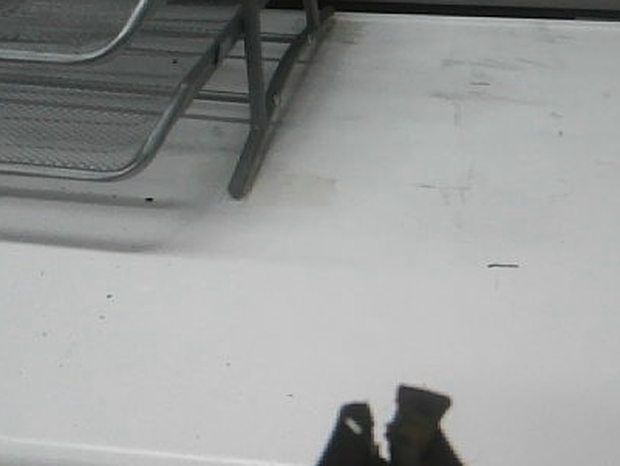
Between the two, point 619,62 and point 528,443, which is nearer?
point 528,443

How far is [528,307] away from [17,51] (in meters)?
0.259

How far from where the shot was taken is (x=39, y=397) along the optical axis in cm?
32.2

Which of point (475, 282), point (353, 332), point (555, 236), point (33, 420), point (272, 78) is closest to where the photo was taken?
point (33, 420)

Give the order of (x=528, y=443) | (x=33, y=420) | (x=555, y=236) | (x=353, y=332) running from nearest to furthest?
(x=528, y=443) < (x=33, y=420) < (x=353, y=332) < (x=555, y=236)

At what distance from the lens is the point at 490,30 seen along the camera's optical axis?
0.618m

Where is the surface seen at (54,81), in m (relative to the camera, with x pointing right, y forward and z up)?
(-0.173, 0.541, 0.103)

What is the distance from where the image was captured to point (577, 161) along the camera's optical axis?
45.0 centimetres

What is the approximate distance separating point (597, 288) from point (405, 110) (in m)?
0.207

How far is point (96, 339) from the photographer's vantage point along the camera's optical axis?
348 mm

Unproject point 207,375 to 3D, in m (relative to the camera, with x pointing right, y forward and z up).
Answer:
(-0.043, 0.326, -0.060)

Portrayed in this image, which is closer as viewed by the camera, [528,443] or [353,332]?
[528,443]

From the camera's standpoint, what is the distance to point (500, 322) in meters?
0.340

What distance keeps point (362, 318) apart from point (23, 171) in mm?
180

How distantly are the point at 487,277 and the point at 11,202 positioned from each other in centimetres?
26.6

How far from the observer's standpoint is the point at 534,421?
294 mm

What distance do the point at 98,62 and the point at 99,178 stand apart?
2.27 inches

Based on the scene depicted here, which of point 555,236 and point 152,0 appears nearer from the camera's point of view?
point 152,0

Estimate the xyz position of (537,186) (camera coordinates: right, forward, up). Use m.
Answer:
(0.131, 0.430, 0.027)

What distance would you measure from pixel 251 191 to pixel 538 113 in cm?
20.3

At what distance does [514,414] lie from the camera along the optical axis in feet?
0.975

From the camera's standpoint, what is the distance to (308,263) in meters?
0.385

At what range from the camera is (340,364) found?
0.326 meters
